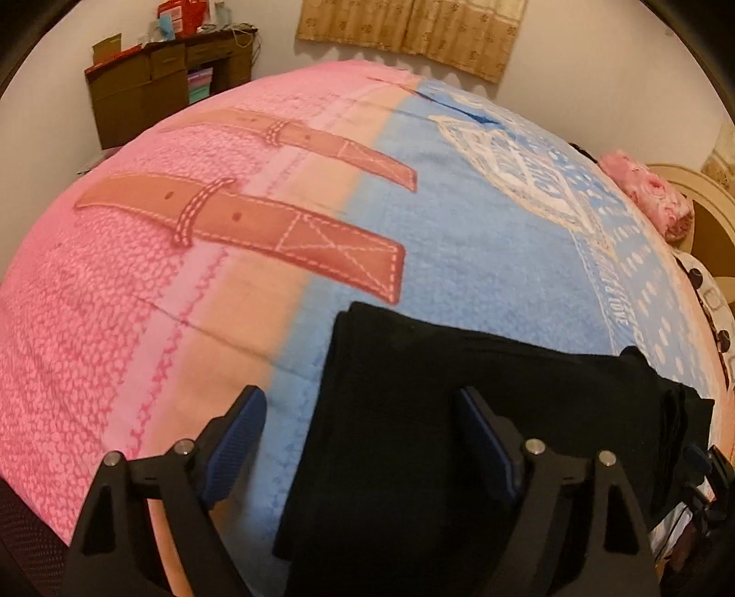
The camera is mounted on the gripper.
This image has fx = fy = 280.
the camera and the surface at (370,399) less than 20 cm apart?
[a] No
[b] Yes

b

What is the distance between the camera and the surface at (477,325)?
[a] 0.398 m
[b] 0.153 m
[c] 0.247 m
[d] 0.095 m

b

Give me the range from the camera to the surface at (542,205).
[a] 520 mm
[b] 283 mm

b

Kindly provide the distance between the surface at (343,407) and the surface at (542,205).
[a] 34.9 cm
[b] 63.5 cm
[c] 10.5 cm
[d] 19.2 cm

a

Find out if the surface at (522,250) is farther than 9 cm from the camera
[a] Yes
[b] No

a

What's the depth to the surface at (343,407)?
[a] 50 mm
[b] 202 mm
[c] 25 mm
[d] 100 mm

d

